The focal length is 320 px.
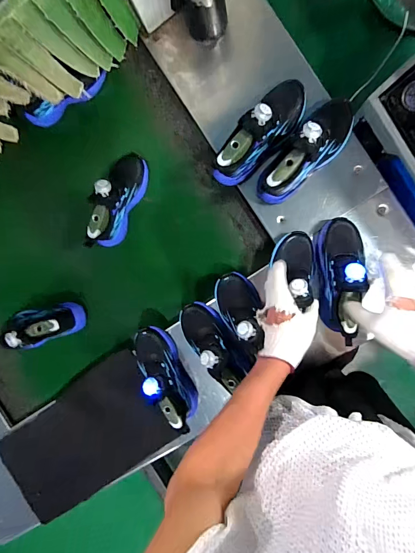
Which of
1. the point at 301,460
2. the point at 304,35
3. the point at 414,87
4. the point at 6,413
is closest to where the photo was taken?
the point at 301,460

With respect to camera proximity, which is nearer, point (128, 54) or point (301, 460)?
point (301, 460)

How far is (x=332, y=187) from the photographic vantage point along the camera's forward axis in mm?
637

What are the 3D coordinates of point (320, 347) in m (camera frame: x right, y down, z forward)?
(0.309, 0.193, 0.878)

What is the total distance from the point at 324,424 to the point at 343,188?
43.8cm

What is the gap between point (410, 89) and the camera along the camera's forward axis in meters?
0.625

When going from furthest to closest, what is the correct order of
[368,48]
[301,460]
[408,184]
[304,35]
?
[304,35] → [368,48] → [408,184] → [301,460]

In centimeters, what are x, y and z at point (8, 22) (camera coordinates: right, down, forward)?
(-30.2, -38.7, 49.0)

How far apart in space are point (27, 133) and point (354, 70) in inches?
49.59

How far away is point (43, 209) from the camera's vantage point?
0.828 metres

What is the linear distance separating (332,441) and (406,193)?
1.863 feet

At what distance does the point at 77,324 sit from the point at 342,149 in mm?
657

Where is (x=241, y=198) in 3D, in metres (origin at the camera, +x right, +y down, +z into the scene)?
(0.073, -0.166, 0.683)

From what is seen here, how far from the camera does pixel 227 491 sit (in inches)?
15.60

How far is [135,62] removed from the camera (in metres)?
0.680

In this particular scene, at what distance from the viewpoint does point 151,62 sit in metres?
0.669

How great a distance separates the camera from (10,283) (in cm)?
82.5

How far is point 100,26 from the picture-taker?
1.943 feet

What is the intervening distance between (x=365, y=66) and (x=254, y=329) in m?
1.277

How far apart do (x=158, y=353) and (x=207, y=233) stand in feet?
0.915

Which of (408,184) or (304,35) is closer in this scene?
(408,184)

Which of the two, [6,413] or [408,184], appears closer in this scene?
[408,184]

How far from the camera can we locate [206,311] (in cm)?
66.1
